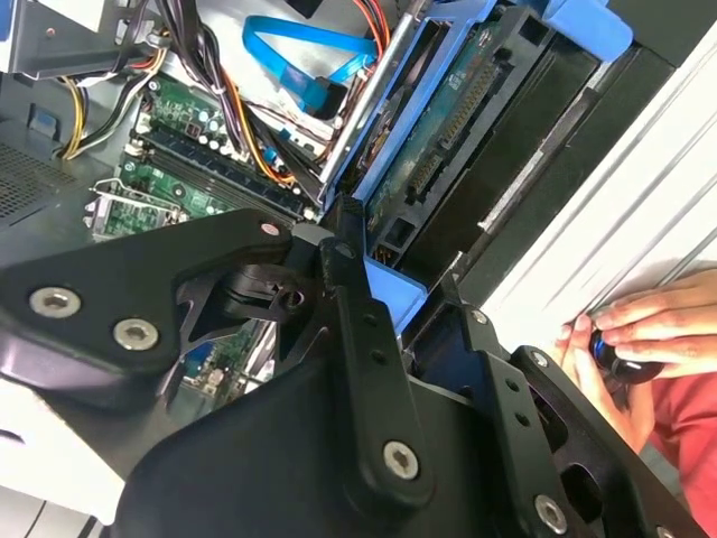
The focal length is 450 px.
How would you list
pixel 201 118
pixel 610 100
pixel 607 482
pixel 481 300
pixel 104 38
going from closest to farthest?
1. pixel 607 482
2. pixel 610 100
3. pixel 481 300
4. pixel 104 38
5. pixel 201 118

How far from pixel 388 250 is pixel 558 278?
33.2cm

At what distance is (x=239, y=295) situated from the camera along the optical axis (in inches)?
4.26

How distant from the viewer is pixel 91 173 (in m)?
0.36

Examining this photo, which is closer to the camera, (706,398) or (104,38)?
(104,38)

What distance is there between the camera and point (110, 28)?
261mm

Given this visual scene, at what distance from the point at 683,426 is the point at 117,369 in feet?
2.41

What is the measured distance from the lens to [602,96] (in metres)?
0.18

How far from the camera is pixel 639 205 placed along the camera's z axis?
0.38 metres

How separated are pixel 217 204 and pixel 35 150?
14.5cm

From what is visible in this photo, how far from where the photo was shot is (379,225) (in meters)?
0.14

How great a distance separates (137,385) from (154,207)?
1.134 feet

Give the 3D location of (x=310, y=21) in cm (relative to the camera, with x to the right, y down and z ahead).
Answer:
(-3.4, -18.2, 32.9)

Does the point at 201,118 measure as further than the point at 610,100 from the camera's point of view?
Yes

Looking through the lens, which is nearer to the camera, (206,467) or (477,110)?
(206,467)

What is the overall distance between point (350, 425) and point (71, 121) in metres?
0.40

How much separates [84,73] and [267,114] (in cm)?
11.0

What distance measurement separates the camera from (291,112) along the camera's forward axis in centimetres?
29.8

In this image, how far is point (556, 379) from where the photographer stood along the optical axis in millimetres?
113

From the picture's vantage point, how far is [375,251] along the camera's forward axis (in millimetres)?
140

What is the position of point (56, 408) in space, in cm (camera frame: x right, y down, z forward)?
(-4.3, 2.0, 6.2)

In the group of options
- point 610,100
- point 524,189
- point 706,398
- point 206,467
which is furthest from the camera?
point 706,398

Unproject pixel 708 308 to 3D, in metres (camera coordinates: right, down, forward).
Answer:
(0.291, 0.036, 0.363)
